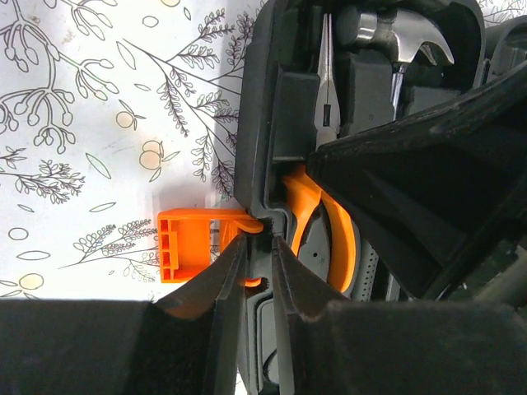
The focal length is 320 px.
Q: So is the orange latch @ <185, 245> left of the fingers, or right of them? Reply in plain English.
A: To grasp the orange latch @ <185, 245>, the jaws have to slide left.
